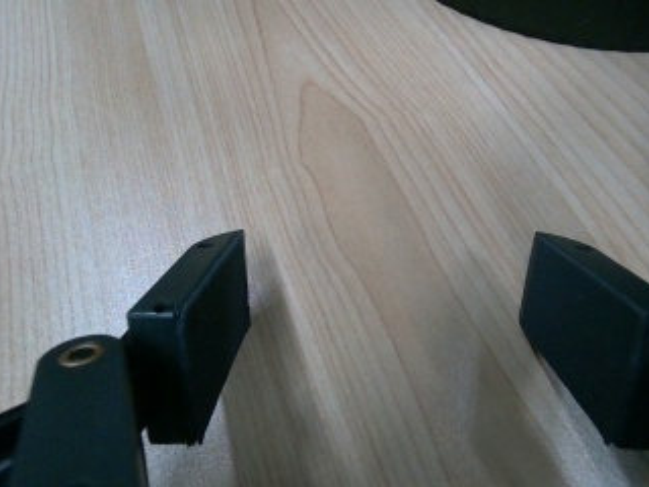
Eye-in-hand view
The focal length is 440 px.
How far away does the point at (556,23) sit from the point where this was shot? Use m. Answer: 0.146
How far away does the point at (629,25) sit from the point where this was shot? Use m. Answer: 0.140
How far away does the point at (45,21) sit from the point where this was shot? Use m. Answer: 0.167
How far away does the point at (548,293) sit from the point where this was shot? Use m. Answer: 0.081
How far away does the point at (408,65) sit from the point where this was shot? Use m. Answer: 0.149
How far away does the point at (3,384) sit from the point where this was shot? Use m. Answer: 0.103
